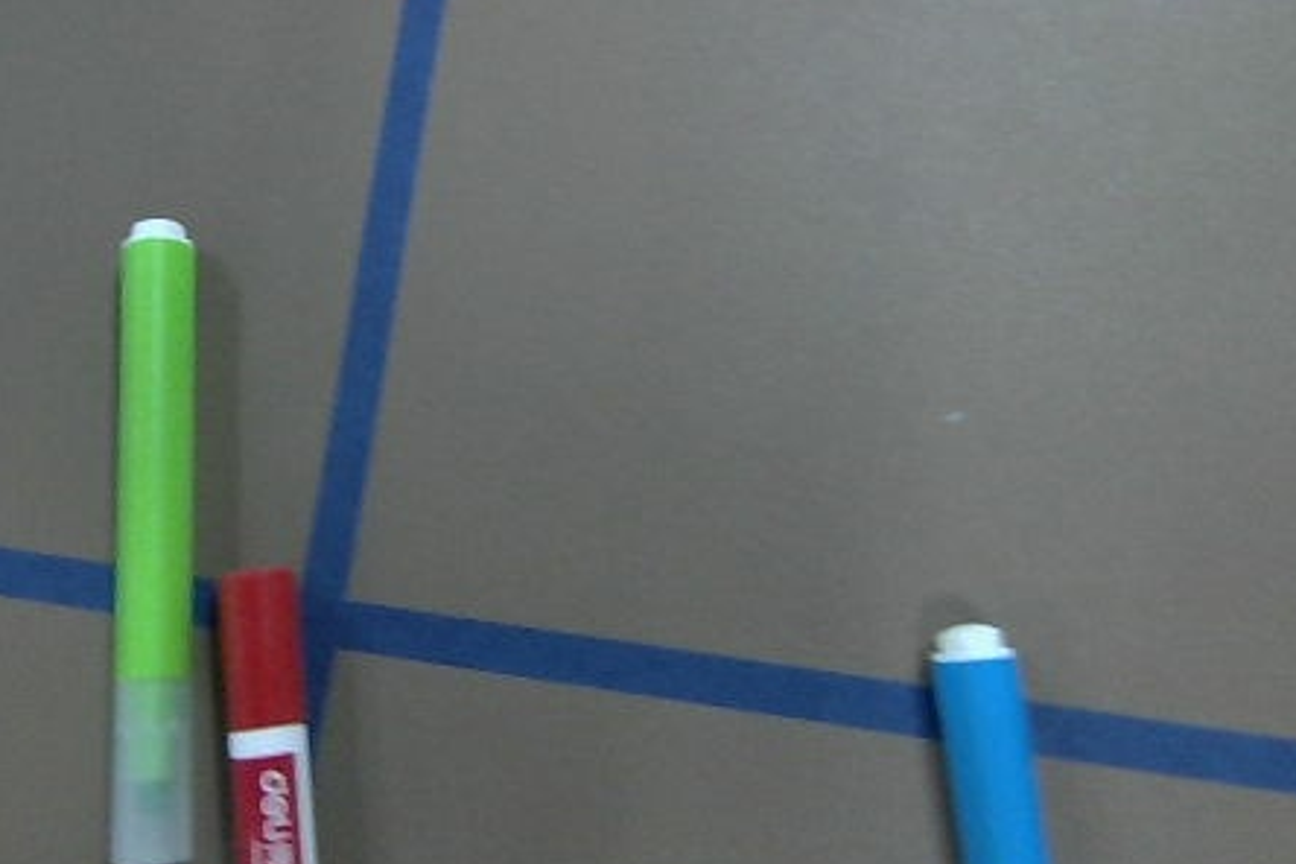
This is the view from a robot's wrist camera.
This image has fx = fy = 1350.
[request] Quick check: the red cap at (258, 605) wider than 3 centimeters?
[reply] No.
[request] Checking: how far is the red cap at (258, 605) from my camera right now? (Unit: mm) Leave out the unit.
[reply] 271
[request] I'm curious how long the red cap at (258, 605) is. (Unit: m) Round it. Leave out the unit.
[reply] 0.03
